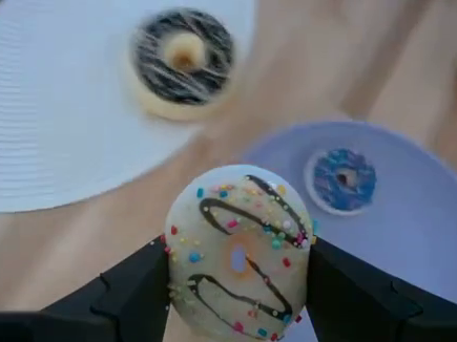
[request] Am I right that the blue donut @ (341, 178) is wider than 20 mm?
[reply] Yes.
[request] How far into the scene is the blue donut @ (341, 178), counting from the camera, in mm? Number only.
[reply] 231
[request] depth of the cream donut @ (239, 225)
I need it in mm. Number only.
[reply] 90
